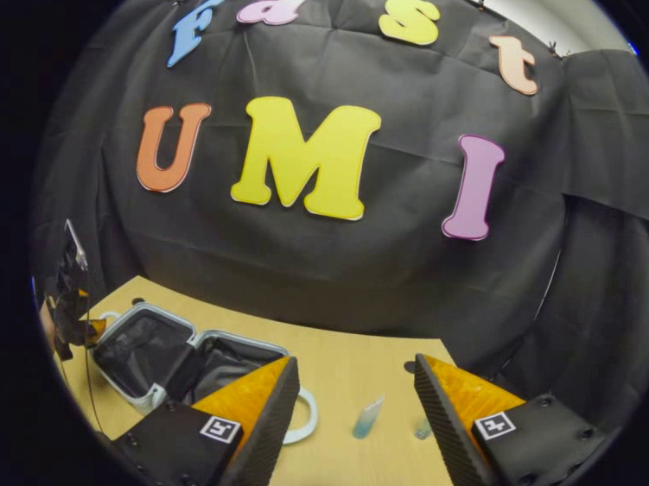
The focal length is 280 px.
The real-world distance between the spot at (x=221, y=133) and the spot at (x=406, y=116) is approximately 54.7 cm.
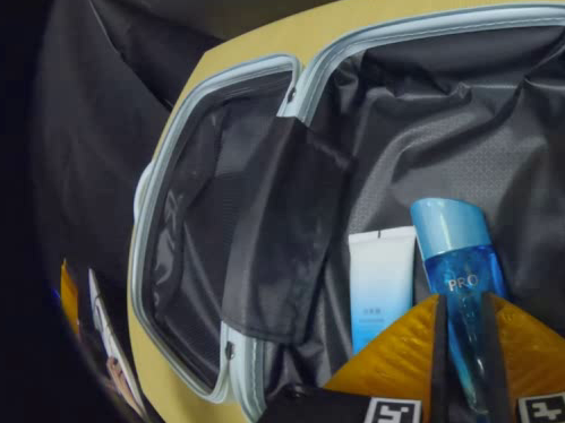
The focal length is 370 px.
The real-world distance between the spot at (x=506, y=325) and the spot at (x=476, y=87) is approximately 23.2 cm.
